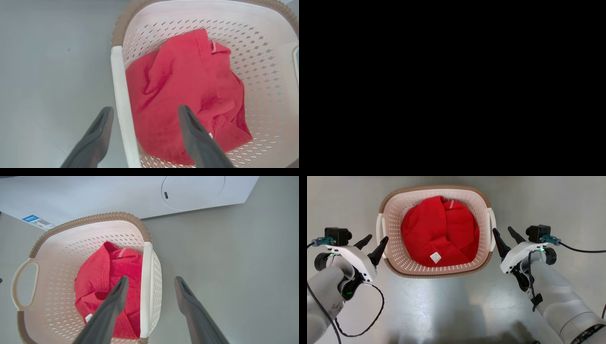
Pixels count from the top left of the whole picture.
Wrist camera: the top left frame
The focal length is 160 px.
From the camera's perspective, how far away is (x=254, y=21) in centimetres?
23.6

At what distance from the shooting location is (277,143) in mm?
251

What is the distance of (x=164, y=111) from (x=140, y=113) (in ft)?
0.12

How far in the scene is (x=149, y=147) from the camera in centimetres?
23.5

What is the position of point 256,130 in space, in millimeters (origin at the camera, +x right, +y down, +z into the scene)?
(191, 83, 282)

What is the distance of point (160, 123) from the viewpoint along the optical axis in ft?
0.76

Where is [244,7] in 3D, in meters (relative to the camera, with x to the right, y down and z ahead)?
(0.128, -0.104, 0.217)

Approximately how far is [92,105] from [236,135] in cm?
23.3

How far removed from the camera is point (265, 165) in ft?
0.72

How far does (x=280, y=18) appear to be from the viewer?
231 millimetres

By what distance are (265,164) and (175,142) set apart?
133 mm

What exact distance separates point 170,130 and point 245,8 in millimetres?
199

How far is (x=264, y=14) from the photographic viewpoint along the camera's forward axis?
229 millimetres

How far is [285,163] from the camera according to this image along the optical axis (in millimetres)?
219
